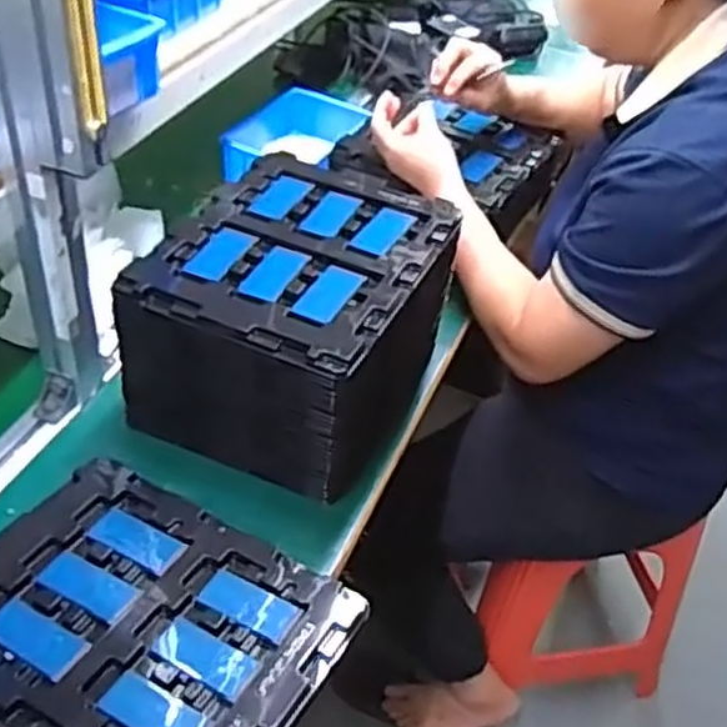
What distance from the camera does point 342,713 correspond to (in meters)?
1.375

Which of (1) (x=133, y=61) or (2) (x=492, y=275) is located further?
(2) (x=492, y=275)

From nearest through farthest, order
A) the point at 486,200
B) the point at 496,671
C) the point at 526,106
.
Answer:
the point at 486,200, the point at 526,106, the point at 496,671

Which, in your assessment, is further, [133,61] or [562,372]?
[562,372]

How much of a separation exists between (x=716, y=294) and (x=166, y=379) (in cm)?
55.5

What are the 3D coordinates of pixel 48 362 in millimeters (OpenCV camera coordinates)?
(-300, 1, 824)

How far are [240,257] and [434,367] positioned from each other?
0.274m

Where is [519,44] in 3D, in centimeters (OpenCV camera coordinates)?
(29.4, -59.6, 169.3)

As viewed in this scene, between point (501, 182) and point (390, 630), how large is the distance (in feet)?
2.420

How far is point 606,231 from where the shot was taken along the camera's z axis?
86.7 centimetres

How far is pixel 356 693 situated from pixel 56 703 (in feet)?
2.933

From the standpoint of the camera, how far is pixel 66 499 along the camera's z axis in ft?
2.324

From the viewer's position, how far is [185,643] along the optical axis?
0.618 m

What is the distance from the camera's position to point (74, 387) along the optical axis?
0.827 m

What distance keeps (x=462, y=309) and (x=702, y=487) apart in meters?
0.375

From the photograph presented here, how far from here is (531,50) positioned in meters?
1.698

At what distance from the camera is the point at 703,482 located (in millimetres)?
1037

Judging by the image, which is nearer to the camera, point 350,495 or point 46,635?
point 46,635

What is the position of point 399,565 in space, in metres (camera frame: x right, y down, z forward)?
(0.058, 0.328, 1.369)

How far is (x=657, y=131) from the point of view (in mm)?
838

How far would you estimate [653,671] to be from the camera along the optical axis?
4.778ft

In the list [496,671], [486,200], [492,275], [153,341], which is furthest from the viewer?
[496,671]

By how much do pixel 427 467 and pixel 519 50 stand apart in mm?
850
